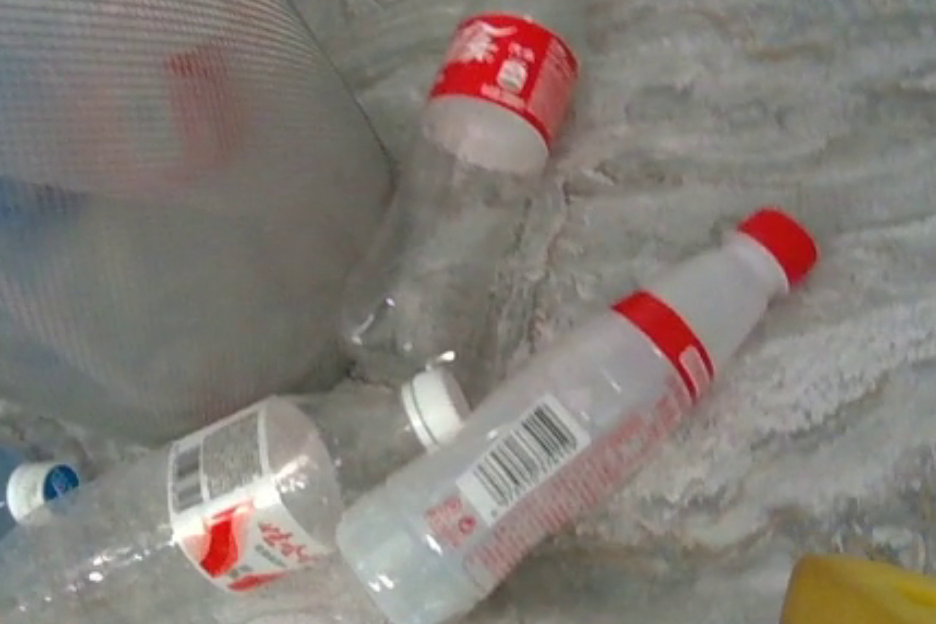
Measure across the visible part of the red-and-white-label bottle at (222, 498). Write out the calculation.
Actual span: about 6.9 cm
Endpoints: (192, 432), (262, 585)
Span in the image = sqrt((262 - 192)^2 + (585 - 432)^2) = 168 px
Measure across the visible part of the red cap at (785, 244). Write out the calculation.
Actual span: about 2.8 cm
Endpoints: (756, 212), (809, 270)
Span in the image = sqrt((809 - 756)^2 + (270 - 212)^2) = 79 px
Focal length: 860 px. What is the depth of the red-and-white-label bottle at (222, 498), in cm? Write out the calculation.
Distance = focal length * actual span / span in the image = 860 * 6.9 / 168 = 35.3 cm
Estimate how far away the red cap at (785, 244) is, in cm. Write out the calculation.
Distance = focal length * actual span / span in the image = 860 * 2.8 / 79 = 30.5 cm
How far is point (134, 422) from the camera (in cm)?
36.8
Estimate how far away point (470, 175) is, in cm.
42.7
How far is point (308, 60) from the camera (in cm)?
36.8
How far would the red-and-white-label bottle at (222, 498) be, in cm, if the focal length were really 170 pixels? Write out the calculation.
Distance = focal length * actual span / span in the image = 170 * 6.9 / 168 = 7.0 cm
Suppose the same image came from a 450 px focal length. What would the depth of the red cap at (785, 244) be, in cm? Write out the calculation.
Distance = focal length * actual span / span in the image = 450 * 2.8 / 79 = 15.9 cm
